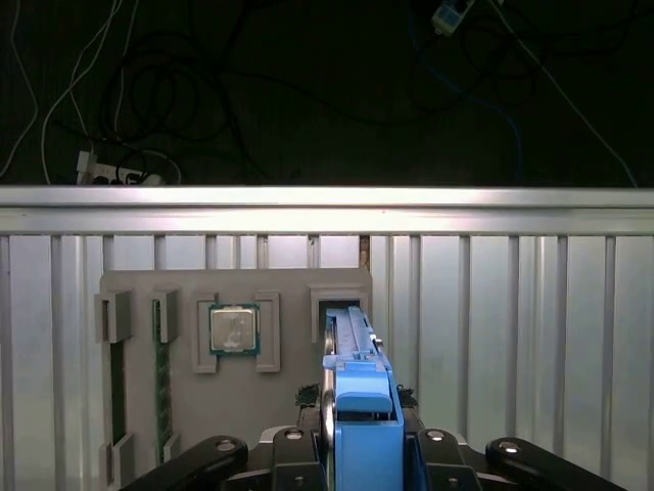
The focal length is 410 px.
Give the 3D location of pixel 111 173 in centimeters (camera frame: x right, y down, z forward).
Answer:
(-58.5, -20.9, 109.2)

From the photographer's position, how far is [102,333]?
0.280m

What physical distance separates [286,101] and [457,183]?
1.742ft

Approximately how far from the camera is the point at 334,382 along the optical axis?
13.5 cm

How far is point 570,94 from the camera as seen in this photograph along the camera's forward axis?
114.8cm

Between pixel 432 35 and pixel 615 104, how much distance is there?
568mm

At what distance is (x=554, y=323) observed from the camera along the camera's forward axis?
322mm

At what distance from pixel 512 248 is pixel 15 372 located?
0.399 m

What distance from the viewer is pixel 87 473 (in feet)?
1.028

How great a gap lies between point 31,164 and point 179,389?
113.4cm

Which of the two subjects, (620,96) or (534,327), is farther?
(620,96)

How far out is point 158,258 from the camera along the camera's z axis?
0.312m

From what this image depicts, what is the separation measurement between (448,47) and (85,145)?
1.050 metres

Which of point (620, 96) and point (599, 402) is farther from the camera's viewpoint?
point (620, 96)

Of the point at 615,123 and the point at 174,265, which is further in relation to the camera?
the point at 615,123

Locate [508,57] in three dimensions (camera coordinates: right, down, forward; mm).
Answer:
(515, -546, 1135)

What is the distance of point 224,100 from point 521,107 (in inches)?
33.04

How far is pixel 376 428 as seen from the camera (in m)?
0.119

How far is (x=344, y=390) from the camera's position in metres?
0.126

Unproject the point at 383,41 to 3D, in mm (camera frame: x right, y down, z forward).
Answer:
(158, -580, 1117)

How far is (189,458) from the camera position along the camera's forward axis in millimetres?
97
